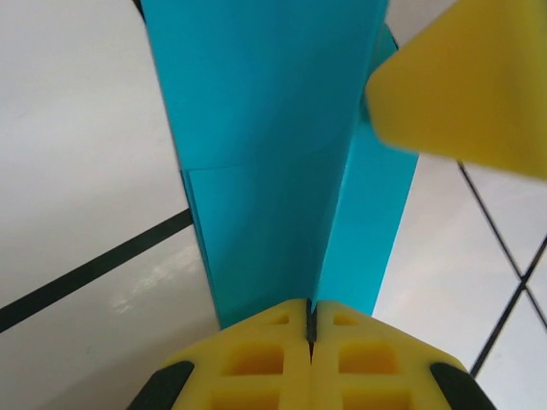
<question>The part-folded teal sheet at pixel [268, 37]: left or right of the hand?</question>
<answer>left</answer>
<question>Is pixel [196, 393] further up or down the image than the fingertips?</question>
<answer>down</answer>
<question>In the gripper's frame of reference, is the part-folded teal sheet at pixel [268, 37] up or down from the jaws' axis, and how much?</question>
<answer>6.0 centimeters up</answer>
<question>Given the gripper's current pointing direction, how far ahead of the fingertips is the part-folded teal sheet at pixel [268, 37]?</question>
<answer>6.0 centimeters</answer>
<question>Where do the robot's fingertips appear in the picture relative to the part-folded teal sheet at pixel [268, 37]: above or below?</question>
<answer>below</answer>
